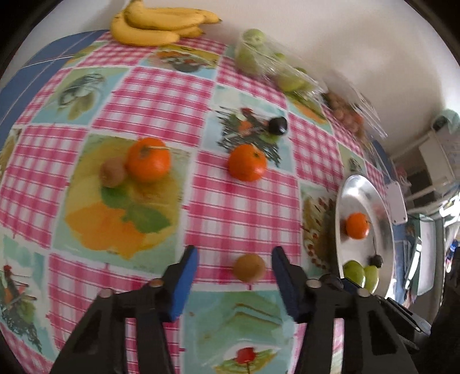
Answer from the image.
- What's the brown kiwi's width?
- 1.1 inches
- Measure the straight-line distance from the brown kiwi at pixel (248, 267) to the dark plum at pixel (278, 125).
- 6.8 inches
